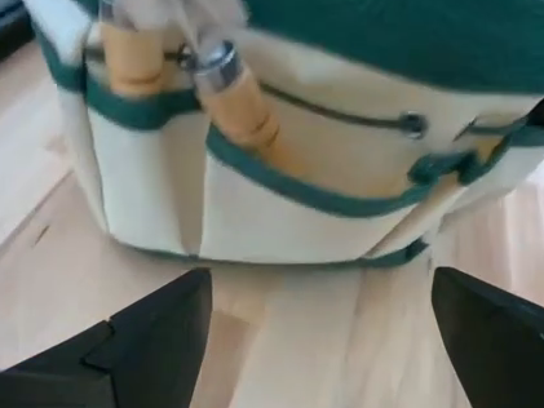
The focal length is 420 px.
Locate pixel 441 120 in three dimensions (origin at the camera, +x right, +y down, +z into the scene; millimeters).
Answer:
(53, -26, 129)

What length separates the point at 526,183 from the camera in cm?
32.6

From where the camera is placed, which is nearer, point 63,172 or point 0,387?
point 0,387

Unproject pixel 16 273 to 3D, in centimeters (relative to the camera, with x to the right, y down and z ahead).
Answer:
(-12.8, 3.5, 21.3)

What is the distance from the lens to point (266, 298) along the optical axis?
224 millimetres

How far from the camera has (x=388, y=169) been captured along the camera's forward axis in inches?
5.59

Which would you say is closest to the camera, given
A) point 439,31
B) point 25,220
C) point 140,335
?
point 140,335

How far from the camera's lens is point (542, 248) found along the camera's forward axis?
28.1 cm

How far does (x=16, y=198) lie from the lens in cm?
24.4

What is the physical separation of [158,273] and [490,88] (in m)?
0.18

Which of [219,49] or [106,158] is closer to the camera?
[219,49]

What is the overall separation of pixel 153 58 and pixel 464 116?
0.10 m

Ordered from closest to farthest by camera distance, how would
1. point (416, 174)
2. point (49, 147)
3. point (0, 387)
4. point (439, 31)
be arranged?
point (0, 387) < point (439, 31) < point (416, 174) < point (49, 147)

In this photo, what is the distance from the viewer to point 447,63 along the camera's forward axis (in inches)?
4.43

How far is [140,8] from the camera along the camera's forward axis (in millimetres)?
110

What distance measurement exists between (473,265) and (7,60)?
371 mm

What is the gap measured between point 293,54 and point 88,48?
0.07 m

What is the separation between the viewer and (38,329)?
0.640 feet

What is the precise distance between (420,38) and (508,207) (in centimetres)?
24.3

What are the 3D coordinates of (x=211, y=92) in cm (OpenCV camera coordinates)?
(-1.7, -3.1, 11.8)

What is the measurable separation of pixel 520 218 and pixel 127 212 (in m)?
0.27

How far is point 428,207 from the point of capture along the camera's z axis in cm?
16.5

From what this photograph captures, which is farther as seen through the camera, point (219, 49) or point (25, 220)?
point (25, 220)
